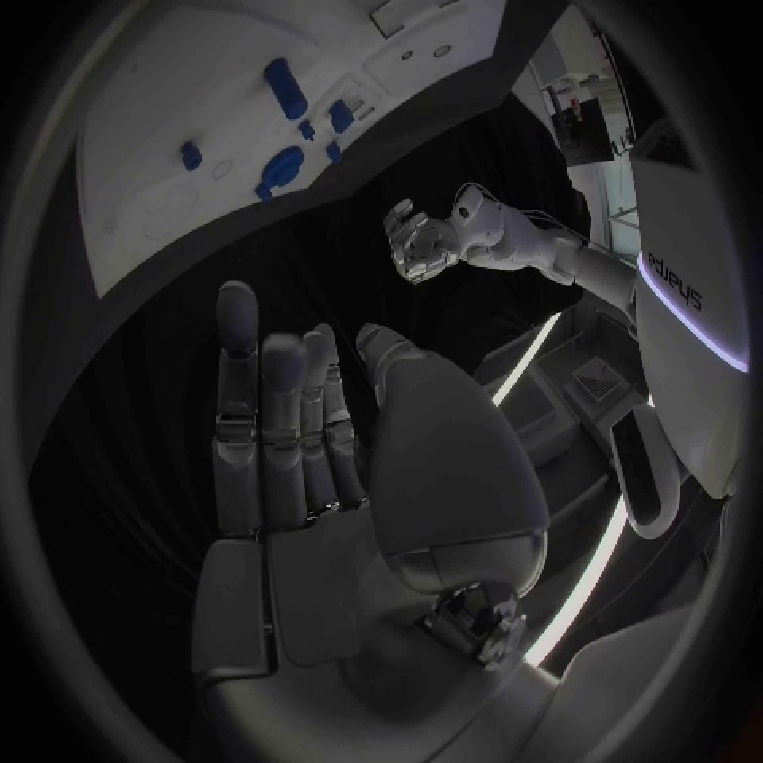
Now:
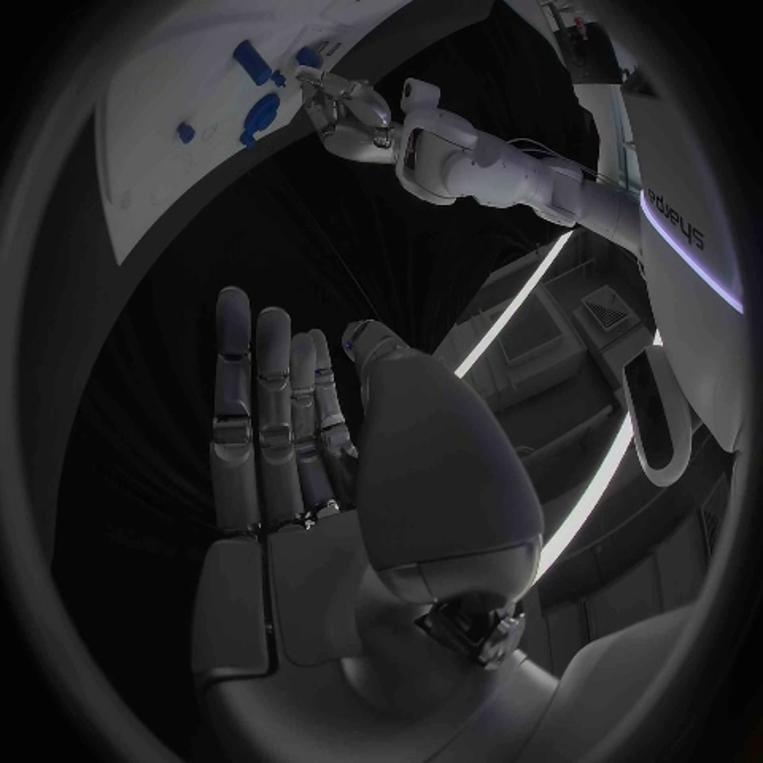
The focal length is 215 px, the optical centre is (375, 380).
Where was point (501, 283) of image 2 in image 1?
[498, 361]
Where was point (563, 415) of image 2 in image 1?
[560, 490]
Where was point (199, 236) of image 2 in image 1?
[205, 281]
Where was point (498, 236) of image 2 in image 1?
[494, 317]
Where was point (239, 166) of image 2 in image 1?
[253, 219]
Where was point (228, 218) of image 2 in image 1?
[236, 271]
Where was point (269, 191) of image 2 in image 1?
[279, 253]
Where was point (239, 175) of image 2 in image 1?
[252, 230]
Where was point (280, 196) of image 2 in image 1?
[290, 260]
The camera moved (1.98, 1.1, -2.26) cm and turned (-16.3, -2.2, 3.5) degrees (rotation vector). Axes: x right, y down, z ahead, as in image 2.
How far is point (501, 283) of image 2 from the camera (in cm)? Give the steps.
Match in image 1: (498, 361)
Lens distortion: too large to triangulate
Depth ≈ 248.0 cm
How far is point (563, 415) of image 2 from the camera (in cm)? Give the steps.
Match in image 1: (560, 490)
Lens distortion: too large to triangulate
Depth ≈ 165.3 cm
